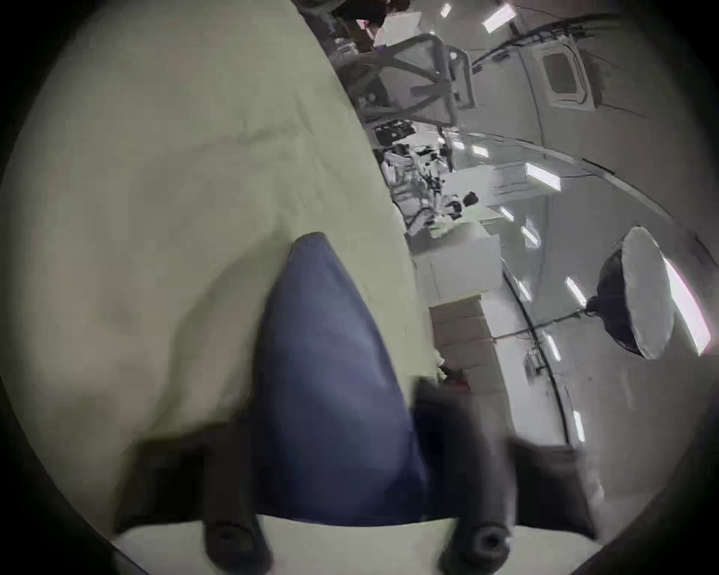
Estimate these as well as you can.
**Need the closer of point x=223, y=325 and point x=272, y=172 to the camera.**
point x=223, y=325

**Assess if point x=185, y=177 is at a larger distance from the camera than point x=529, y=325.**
nope

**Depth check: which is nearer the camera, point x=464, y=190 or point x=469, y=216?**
point x=469, y=216

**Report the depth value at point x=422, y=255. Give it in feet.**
11

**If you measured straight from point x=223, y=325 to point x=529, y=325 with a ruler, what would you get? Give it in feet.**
26

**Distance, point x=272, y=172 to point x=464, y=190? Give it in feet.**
20

